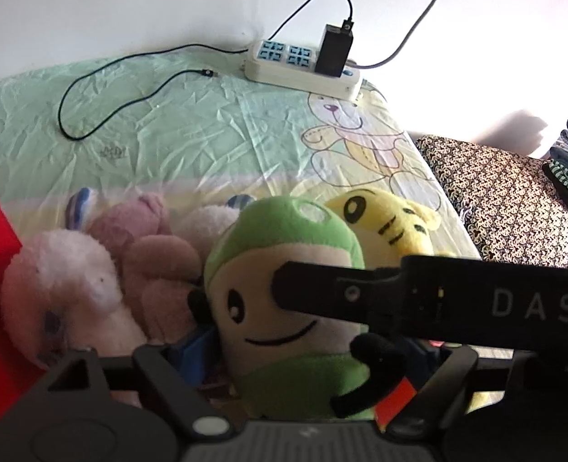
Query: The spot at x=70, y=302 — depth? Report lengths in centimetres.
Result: 12.5 centimeters.
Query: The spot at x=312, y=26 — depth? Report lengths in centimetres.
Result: 48.7 centimeters.
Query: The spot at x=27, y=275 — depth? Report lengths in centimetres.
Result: 12.3 centimeters.
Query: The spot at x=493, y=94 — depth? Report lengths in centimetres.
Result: 66.9 centimeters.
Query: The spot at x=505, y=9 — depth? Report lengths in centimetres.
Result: 47.5 centimeters.
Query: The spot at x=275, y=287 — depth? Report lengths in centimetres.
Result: 12.3 centimeters.
